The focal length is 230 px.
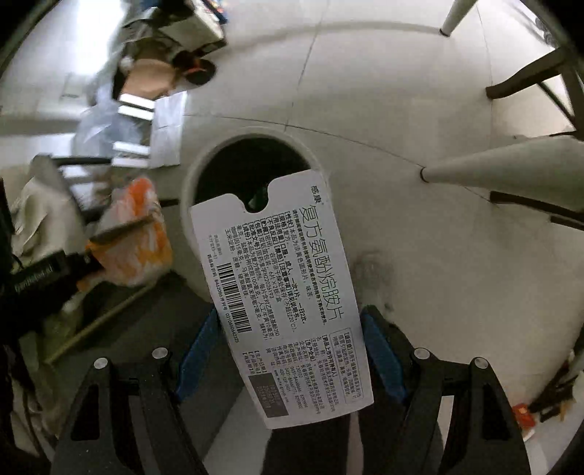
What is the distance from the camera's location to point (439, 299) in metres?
0.535

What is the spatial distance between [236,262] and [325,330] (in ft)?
0.193

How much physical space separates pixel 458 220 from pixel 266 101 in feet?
1.952

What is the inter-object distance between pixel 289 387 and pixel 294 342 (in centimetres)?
3.0

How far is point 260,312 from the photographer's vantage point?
4.49 inches

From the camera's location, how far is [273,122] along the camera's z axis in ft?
1.665

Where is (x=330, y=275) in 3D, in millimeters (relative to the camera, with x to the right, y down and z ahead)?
(21, 14, 113)

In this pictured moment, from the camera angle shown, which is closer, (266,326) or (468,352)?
(266,326)

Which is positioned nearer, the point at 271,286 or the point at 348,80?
the point at 271,286

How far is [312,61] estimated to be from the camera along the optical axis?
0.429 metres

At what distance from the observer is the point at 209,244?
11.5 centimetres

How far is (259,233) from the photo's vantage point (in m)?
0.115

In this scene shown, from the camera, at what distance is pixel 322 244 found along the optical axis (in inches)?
4.48

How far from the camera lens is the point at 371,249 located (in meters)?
0.543

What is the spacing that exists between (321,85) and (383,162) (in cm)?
24.6

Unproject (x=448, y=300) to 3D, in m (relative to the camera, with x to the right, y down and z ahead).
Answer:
(0.467, 0.155, 0.529)

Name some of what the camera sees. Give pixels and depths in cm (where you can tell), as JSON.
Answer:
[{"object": "flattened white medicine box", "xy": [281, 292], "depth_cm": 11.4}, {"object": "orange bag", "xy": [139, 234]}, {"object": "bin", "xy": [190, 183]}, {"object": "dark mat", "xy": [164, 311], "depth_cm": 54.5}]
